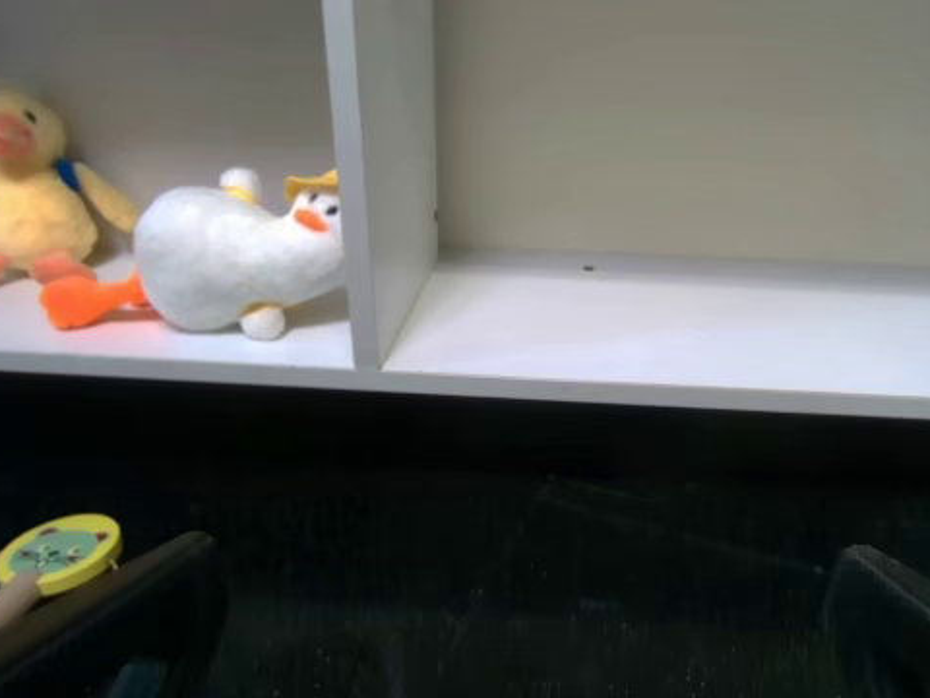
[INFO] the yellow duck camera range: 15.1 inches
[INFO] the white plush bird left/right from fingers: 5.9 inches left
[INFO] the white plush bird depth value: 12.4 inches
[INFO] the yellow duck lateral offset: 12.1 inches left
